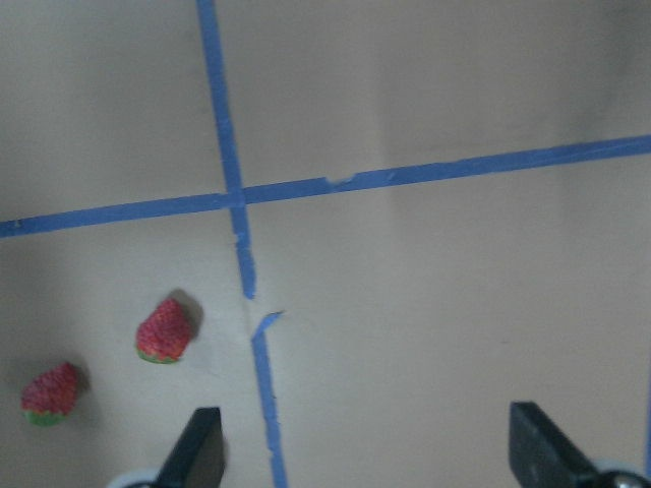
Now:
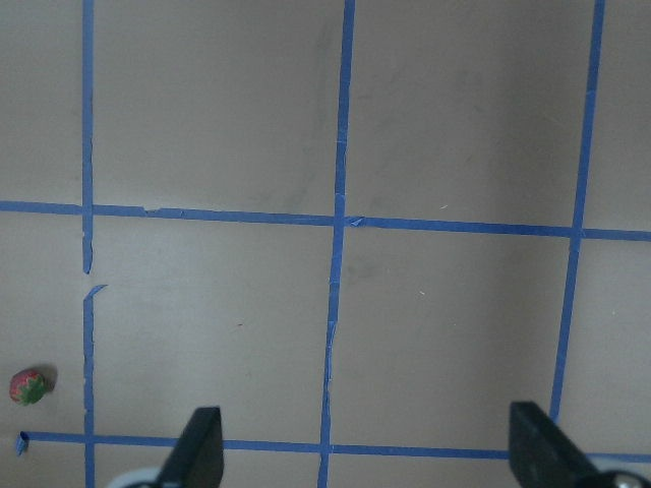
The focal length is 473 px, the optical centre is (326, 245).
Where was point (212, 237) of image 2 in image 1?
[446, 209]
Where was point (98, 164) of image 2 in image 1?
[239, 116]
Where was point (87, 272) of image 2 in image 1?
[251, 297]
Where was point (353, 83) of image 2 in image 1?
out of view
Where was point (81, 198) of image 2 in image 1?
[224, 181]
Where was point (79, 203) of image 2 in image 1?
[222, 190]
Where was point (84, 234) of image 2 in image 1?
[237, 237]
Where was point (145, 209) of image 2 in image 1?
[331, 181]
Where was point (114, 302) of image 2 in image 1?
[299, 336]
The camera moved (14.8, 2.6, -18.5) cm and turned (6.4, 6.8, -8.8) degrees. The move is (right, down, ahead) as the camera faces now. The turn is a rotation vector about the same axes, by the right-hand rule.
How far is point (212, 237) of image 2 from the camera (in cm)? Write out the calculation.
In image 1: (446, 209)
Lens distortion: small
Corrected for the turn = (446, 209) rotated by (-6.4, -6.8, 8.8) degrees = (388, 276)
Parallax in x = 388 - 212 = 176 px
Pixels from centre = 388 - 326 = 62 px
Depth = (focal length * move right - pixels from centre * move ahead) / parallax = (473 * 14.8 - 62 * (-18.5)) / 176 = (7000.4 - (-1147)) / 176 = 8147.4 / 176 = 46.3 cm
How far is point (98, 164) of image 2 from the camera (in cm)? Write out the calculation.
In image 1: (239, 116)
Lens distortion: small
Corrected for the turn = (239, 116) rotated by (-6.4, -6.8, 8.8) degrees = (200, 153)
Parallax in x = 200 - 98 = 102 px
Pixels from centre = 200 - 326 = -126 px
Depth = (focal length * move right - pixels from centre * move ahead) / parallax = (473 * 14.8 - (-126) * (-18.5)) / 102 = (7000.4 - 2331) / 102 = 4669.4 / 102 = 45.8 cm
